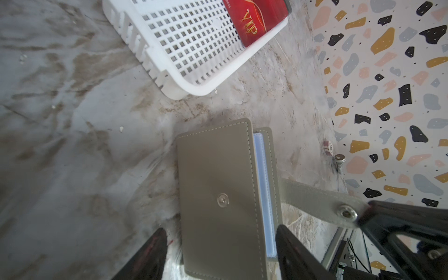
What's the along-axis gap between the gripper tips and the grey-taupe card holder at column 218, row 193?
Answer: About 1.9 cm.
